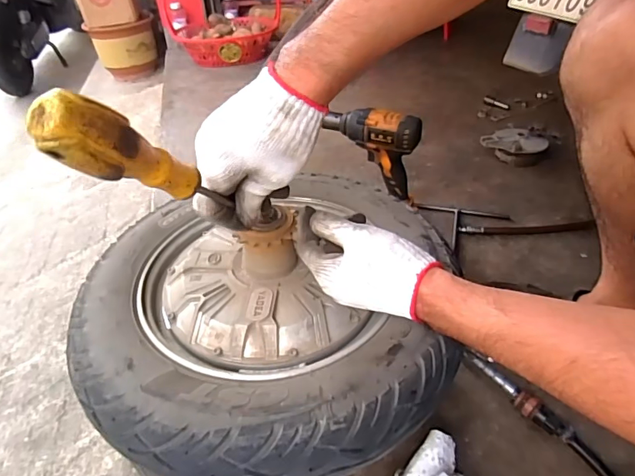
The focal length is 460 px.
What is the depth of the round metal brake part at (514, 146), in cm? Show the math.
Edges: (479, 141), (550, 146)
Physical size ≈ 17.1 cm
Size in pixels = √((550 − 479)² + (146 − 141)²) = 71 px
Distance from the camera = focal length × physical size ÷ size in pixels = 460 × 17.1 ÷ 71 = 110.8 cm
